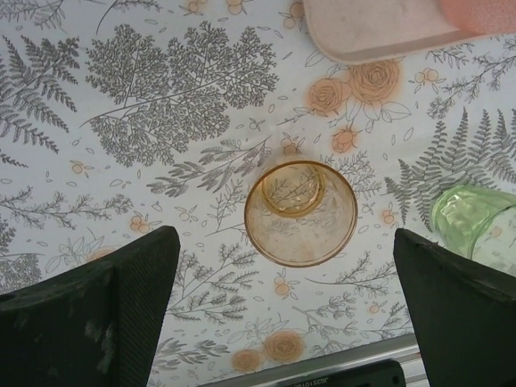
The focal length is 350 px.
> When the dimpled pink tumbler @ (482, 4) is dragged toward the photo's centre, which side of it leads, right or left?
left
> If the dimpled pink tumbler @ (482, 4) were nudged away from the picture's centre line, which way would it travel, left or right?
right
